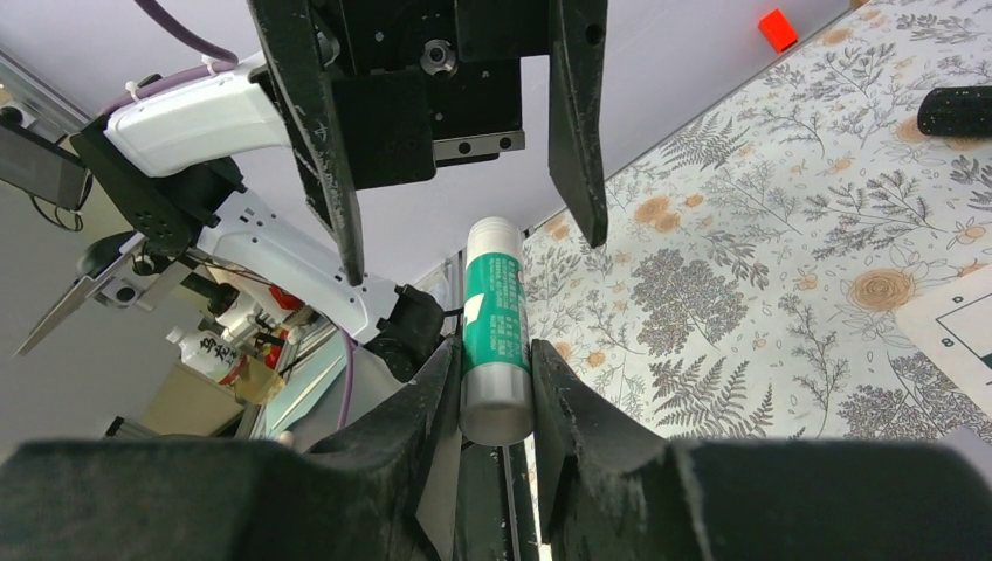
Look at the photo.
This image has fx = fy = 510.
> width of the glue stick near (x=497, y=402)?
1.8 centimeters
